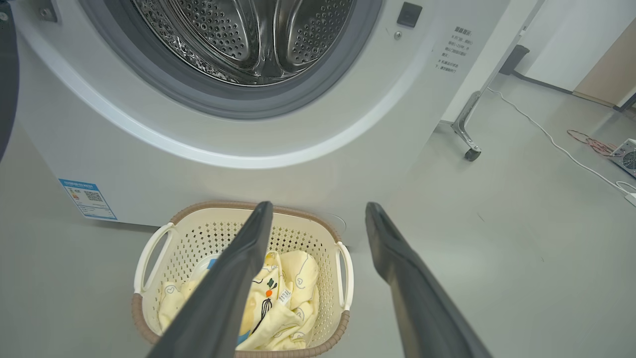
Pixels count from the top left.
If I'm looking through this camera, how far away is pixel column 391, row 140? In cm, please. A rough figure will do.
The depth is 36 cm.

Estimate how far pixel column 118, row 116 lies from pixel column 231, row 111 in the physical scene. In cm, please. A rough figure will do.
It comes to 15 cm.

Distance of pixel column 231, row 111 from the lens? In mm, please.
The camera is 341 mm from pixel column 231, row 111.

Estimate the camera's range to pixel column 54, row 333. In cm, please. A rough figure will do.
I'd say 35 cm.

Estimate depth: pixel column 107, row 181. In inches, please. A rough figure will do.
I'd say 16 in.

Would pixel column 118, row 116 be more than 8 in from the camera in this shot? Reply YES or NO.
YES

